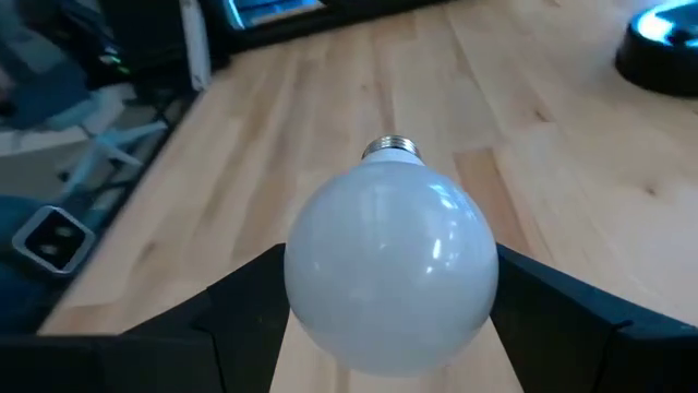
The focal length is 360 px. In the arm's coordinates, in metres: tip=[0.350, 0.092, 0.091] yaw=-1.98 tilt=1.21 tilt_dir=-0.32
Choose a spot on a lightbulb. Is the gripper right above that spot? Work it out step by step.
Lightbulb: pixel (390, 262)
Going straight down, the gripper lands at: (389, 259)
Error right in the image: about 0.003 m
Error up in the image: about -0.018 m
Image right, in the arm's axes = (cos(yaw), sin(yaw)) = (cos(-1.98), sin(-1.98)) = (-0.398, -0.917)
Image up, in the arm's axes = (-sin(yaw), cos(yaw)) = (0.917, -0.398)
Move = error right * image right + error up * image up = 0.003 * (-0.398, -0.917) + (-0.018) * (0.917, -0.398) = (-0.018, 0.004) m
Target = tip + move = (0.350, 0.092) + (-0.018, 0.004) = (0.332, 0.096) m
Length of the move = sqrt((-0.018)^2 + 0.004^2) = 0.018 m
Lined up (within 0.02 m)? 0.018 < 0.02, so yes
